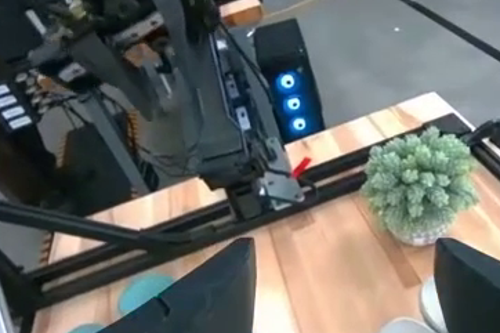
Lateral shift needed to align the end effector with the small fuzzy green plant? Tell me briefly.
From here, 4.5 inches to the right.
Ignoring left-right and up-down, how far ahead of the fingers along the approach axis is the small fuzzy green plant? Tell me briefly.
About 15.8 inches along the axis.
